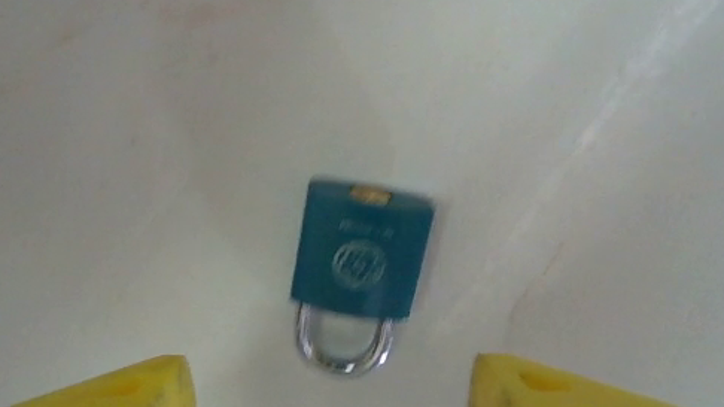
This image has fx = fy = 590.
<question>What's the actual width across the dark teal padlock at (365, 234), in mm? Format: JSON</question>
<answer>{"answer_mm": 24}</answer>
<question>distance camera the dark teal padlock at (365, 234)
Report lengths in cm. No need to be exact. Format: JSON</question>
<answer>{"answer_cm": 11}</answer>
